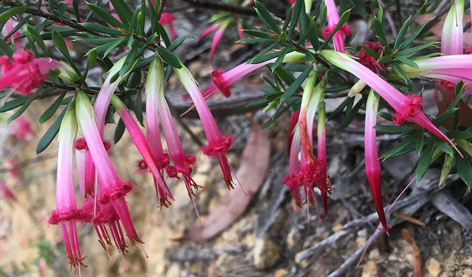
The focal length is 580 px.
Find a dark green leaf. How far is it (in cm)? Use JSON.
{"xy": [50, 133], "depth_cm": 13.1}
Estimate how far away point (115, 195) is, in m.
0.12
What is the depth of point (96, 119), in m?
0.12
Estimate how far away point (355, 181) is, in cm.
19.2
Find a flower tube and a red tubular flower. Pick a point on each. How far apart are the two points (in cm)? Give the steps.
Flower tube: pixel (67, 191), depth ≈ 12.6 cm
Red tubular flower: pixel (105, 166), depth ≈ 12.2 cm
Difference across the image ≈ 1.1 cm
Depth difference = 12.6 - 12.2 = 0.4 cm
Distance = √(difference across the image² + depth difference²) = √(1.1² + 0.4²) = 1.2 cm
